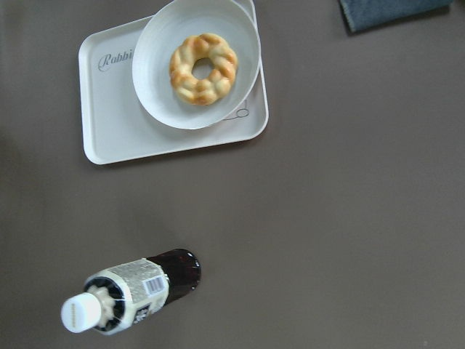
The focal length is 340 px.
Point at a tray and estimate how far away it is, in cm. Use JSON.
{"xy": [120, 132], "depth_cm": 54.5}
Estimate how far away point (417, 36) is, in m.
0.423
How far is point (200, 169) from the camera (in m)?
0.498
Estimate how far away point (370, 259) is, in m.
0.418
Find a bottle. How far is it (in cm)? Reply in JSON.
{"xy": [129, 291], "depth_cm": 32.9}
